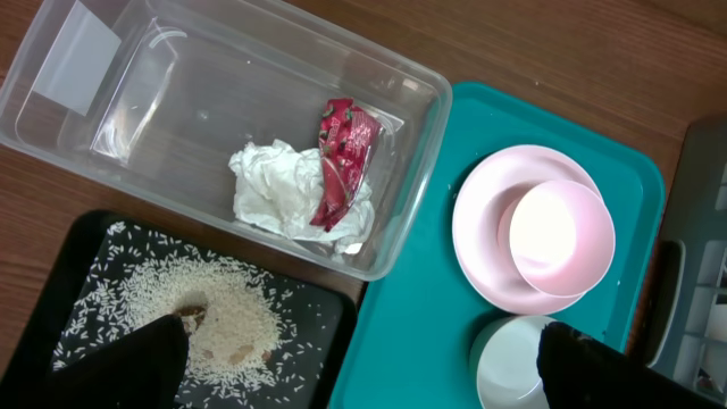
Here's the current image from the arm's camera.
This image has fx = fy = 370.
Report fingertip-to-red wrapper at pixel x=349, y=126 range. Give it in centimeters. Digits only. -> 28.6
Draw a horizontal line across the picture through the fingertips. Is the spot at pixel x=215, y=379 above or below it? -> below
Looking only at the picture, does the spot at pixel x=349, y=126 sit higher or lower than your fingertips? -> higher
